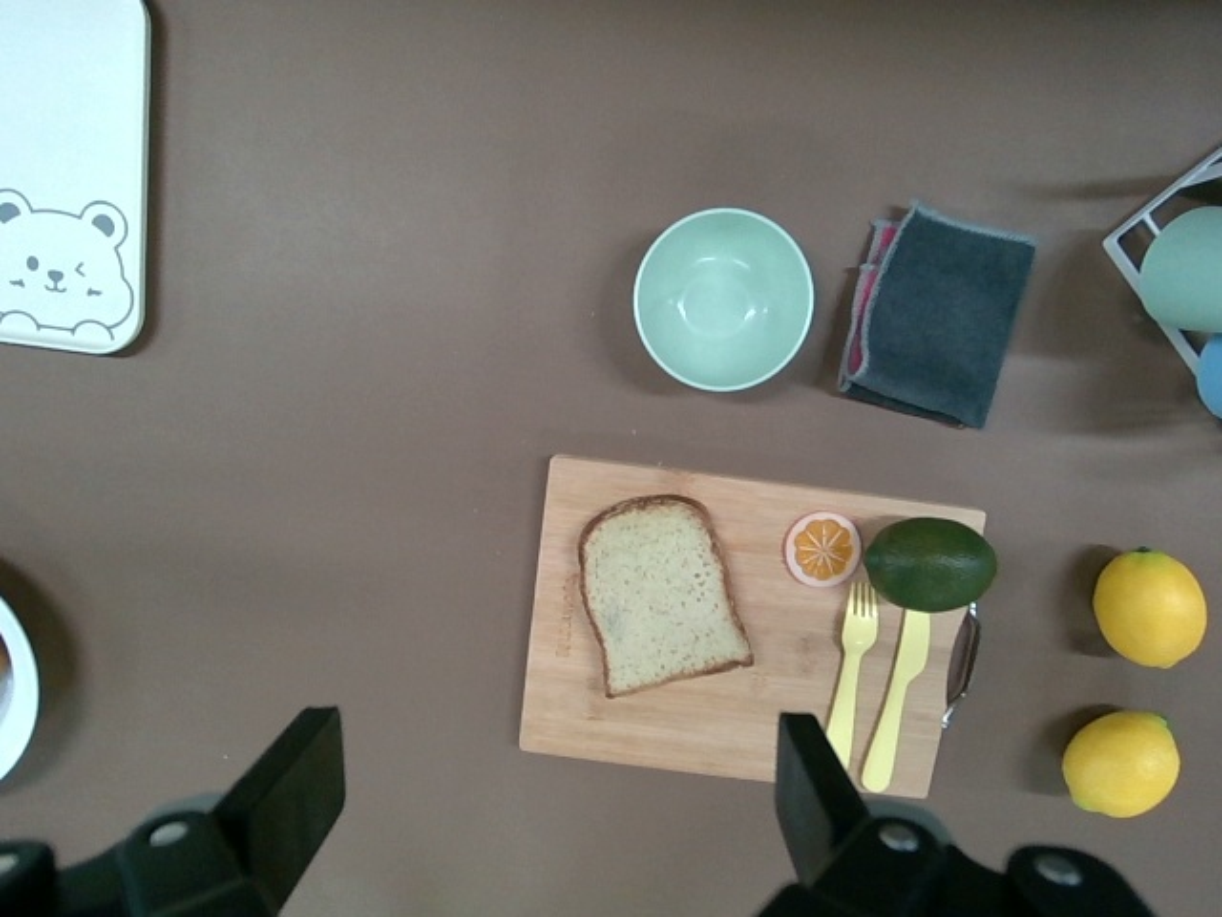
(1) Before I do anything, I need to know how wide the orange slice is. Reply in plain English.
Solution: Side to side, the width of the orange slice is about 5.6 cm.
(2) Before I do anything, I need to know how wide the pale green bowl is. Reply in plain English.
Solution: Side to side, the width of the pale green bowl is about 12.3 cm.
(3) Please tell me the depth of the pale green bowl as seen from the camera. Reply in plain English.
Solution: The distance between the lens and the pale green bowl is 54.0 cm.
